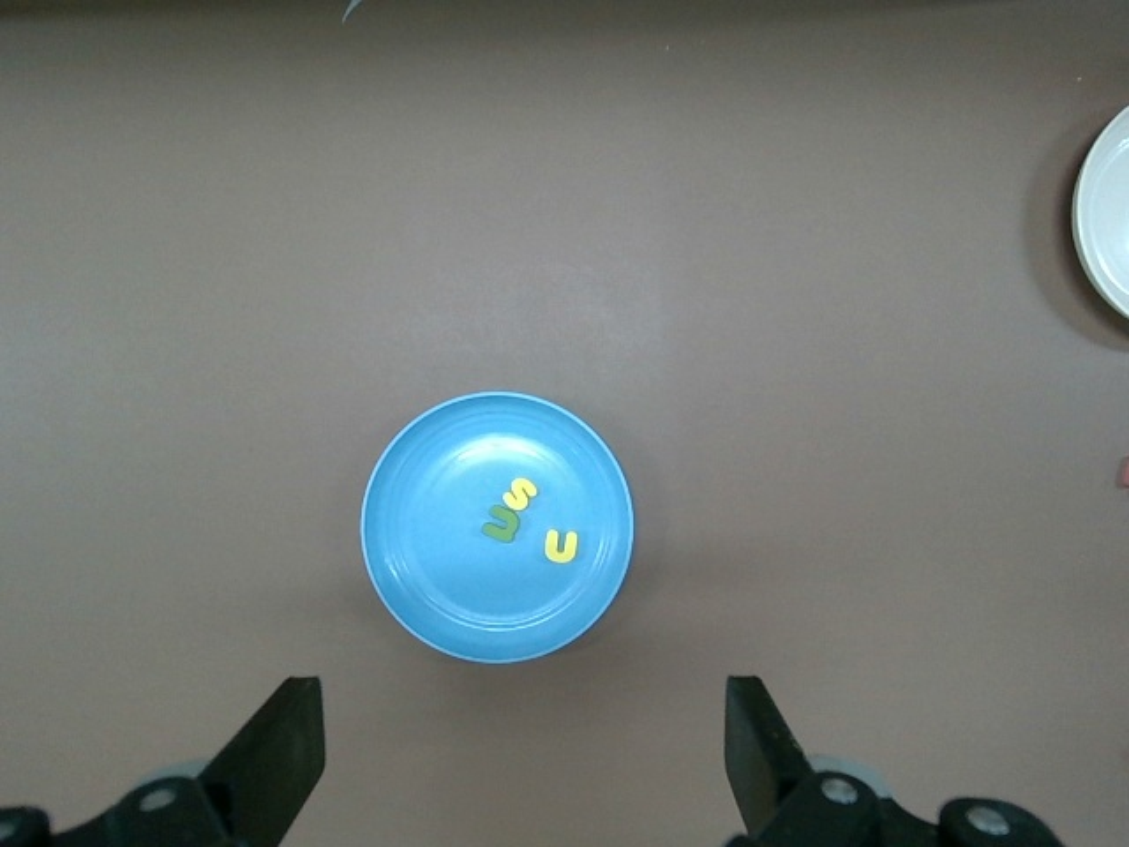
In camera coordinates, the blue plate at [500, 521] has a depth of 51.4 centimetres.
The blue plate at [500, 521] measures 19.8 centimetres across.
